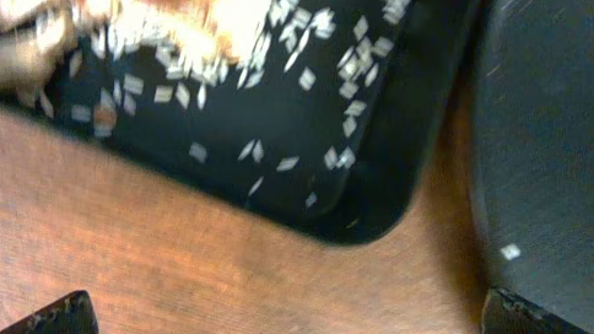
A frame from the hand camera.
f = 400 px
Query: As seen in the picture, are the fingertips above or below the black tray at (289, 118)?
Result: below
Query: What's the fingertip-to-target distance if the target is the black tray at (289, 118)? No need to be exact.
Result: 87 mm
